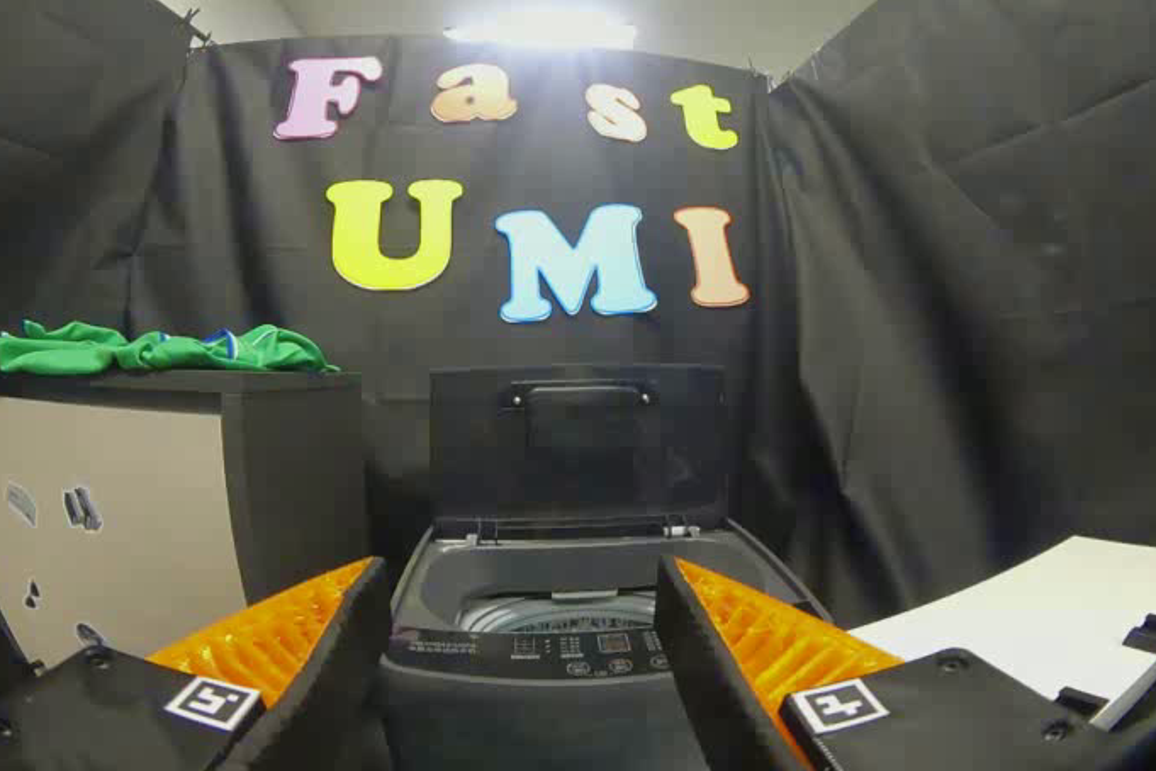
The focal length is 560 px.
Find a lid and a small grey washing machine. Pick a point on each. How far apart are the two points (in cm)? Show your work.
Lid: at (581, 449), depth ≈ 62.9 cm
Small grey washing machine: at (513, 720), depth ≈ 28.5 cm
Offset across the image ≈ 16.1 cm
Depth offset = 62.9 − 28.5 = 34.4 cm
Distance = √(offset across the image² + depth offset²) = √(16.1² + 34.4²) = 38.0 cm
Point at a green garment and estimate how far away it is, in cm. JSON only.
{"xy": [158, 352], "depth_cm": 31.9}
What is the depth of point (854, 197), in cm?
114.1
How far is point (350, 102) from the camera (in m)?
1.277
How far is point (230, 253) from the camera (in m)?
1.102
